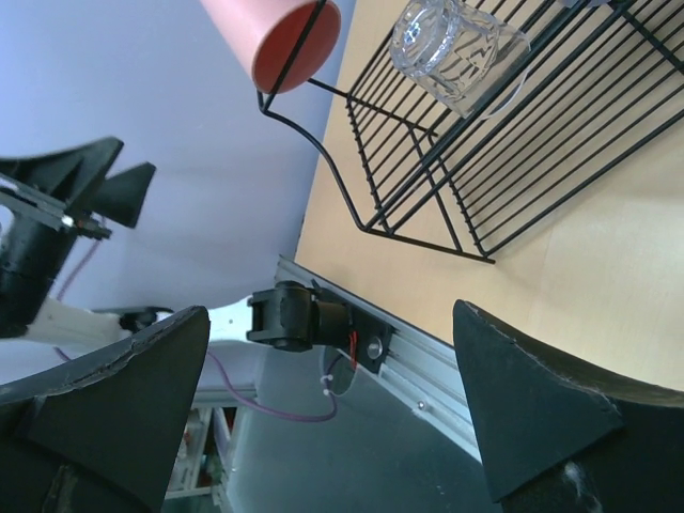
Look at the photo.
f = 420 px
> Sighting down the gripper, is the large pink cup within 0.89in of that line? (Y/N)
N
> How far must I push the gripper forward so the fingertips line up with the large pink cup? Reply in plain English.
In the gripper's forward direction, the gap from the tips to the large pink cup measures 9.0in.
> Left or right: which way must the jaws travel to line up with the rack at column 602, row 93? Reply in plain English.
To bring the tool in line with the rack at column 602, row 93, nudge it right.
> How much more must the gripper move forward for its fingers to be level with the rack at column 602, row 93? Reply in plain English.
The remaining forward travel before the fingers are even with the rack at column 602, row 93 is 10.1in.
